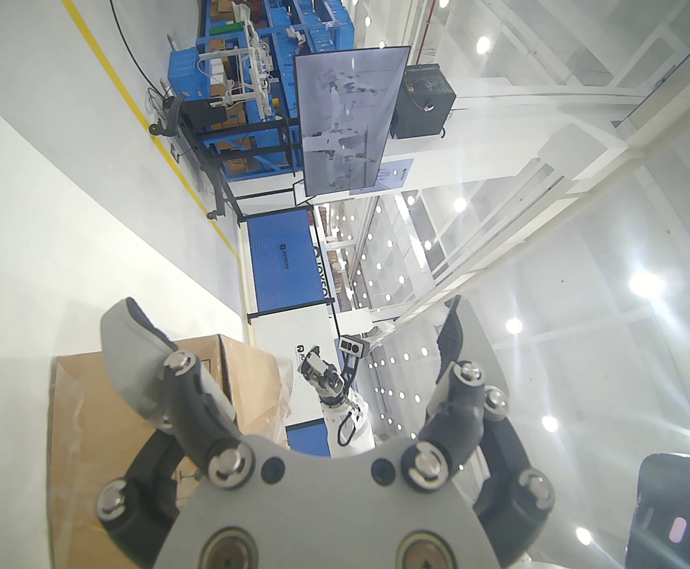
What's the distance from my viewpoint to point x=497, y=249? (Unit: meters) 4.316
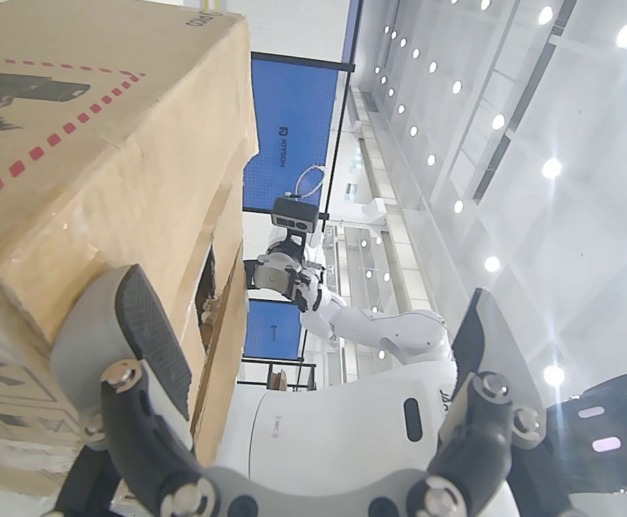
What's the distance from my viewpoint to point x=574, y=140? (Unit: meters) 4.080
